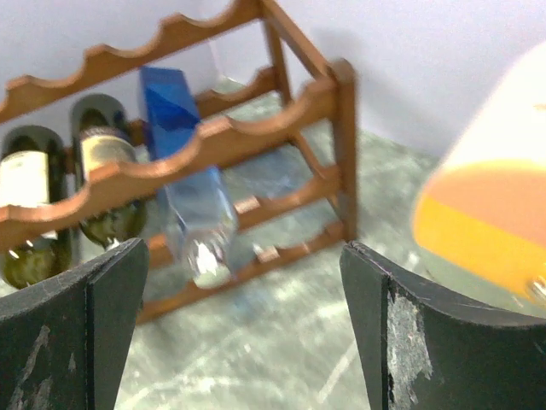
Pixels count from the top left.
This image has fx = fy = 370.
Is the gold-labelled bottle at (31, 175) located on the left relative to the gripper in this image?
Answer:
yes
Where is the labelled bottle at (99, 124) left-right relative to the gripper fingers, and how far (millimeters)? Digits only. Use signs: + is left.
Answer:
191
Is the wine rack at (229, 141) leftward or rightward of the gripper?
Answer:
left
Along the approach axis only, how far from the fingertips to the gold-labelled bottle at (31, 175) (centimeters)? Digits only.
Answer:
21.8
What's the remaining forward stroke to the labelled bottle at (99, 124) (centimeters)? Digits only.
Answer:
28.5
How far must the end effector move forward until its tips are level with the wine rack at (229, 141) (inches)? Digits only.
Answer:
6.1
